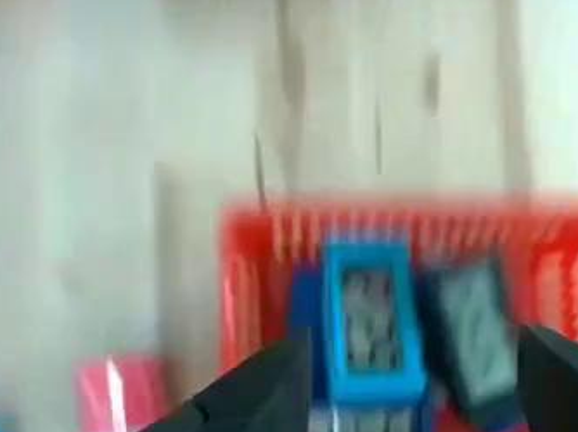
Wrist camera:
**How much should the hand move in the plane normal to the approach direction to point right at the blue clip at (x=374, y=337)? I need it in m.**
0.010 meters to the left, 0.046 meters down.

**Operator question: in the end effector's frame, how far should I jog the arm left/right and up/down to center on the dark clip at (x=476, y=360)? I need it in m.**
0.028 meters to the right, 0.054 meters down.

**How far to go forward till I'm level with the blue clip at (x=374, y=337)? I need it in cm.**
9.2 centimeters.

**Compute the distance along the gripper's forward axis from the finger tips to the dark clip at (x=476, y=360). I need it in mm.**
89 millimeters.

